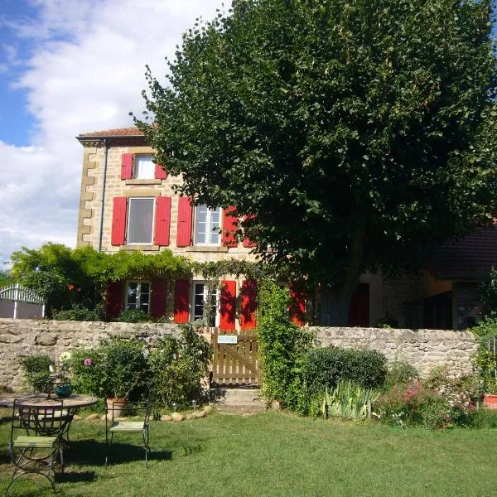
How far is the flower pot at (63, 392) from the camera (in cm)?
671.5
